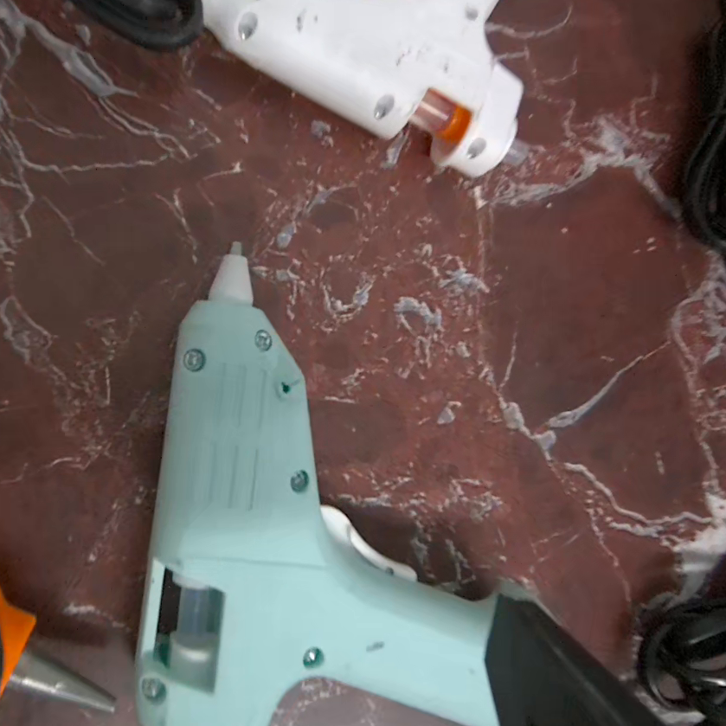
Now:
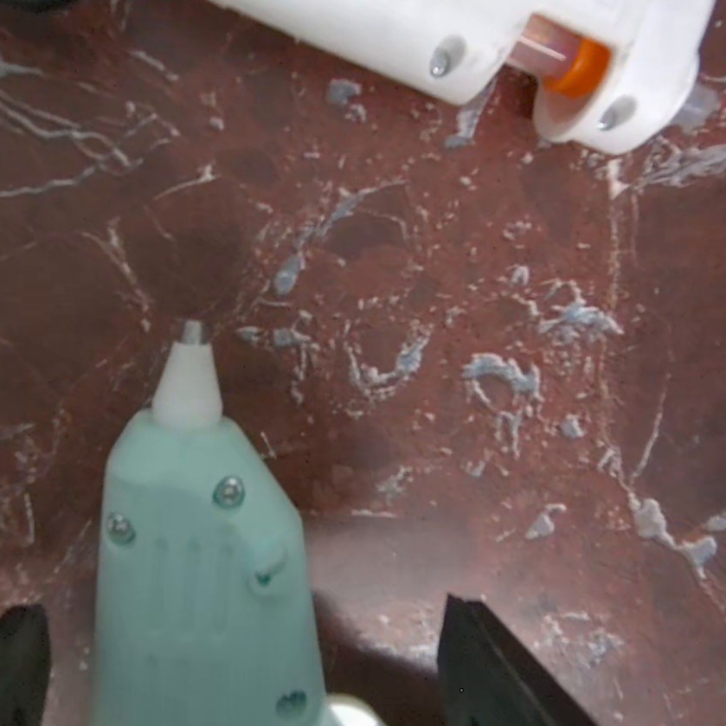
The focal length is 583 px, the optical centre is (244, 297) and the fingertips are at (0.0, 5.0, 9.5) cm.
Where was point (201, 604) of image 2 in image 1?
[247, 407]
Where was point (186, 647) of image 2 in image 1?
[237, 437]
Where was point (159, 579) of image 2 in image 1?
[221, 390]
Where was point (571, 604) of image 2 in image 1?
[468, 473]
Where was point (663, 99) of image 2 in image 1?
[499, 143]
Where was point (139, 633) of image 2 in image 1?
[207, 427]
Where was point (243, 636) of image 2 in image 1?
[272, 429]
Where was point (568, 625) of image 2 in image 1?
[466, 488]
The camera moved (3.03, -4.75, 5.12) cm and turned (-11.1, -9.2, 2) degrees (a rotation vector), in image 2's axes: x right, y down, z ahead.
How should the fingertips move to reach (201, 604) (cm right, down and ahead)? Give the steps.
Match in image 1: (247, 407)
Lens distortion: small
Corrected for the turn = (247, 407) rotated by (11.1, 9.2, -2) degrees = (343, 291)
Disparity in y = 291 - 604 = -313 px
Pixels from centre = 291 - 297 = -6 px
Depth = (focal length × move down - pixels from centre × move ahead) / disparity = (583 × (-4.75) - (-6) × 5.12) / (-313) = (-2769.25 - (-30.72)) / (-313) = -2738.53 / (-313) = 8.7 cm
Right of the camera ≈ -0.6 cm
Down from the camera ≈ 4.3 cm
From the fingertips = (right, down, depth) - fingertips = (-0.6, 4.3, 8.7) - (0.0, 5.0, 9.5) = (-0.6, -0.7, -0.8) cm
Between the fingers? yes
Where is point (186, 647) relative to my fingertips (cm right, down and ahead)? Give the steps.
Match in image 1: (237, 437)
Lens distortion: small
Corrected for the turn = (237, 437) rotated by (11.1, 9.2, -2) degrees = (333, 321)
Disparity in y = 321 - 647 = -326 px
Pixels from centre = 321 - 297 = 24 px
Depth = (focal length × move down - pixels from centre × move ahead) / disparity = (583 × (-4.75) - 24 × 5.12) / (-326) = (-2769.25 - 122.88) / (-326) = -2892.13 / (-326) = 8.9 cm
Right of the camera ≈ -0.9 cm
Down from the camera ≈ 5.0 cm
From the fingertips = (right, down, depth) - fingertips = (-0.9, 5.0, 8.9) - (0.0, 5.0, 9.5) = (-0.9, 0.0, -0.6) cm
Between the fingers? yes
